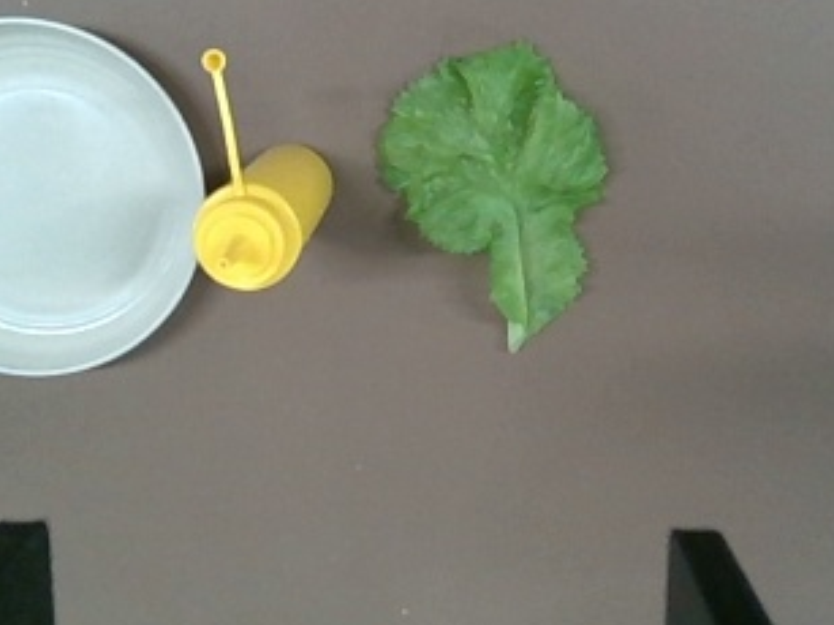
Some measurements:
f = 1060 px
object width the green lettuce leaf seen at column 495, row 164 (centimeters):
11
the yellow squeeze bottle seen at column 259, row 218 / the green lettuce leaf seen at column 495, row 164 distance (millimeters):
170
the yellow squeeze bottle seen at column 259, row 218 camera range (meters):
0.44
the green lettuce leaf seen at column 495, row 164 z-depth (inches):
23
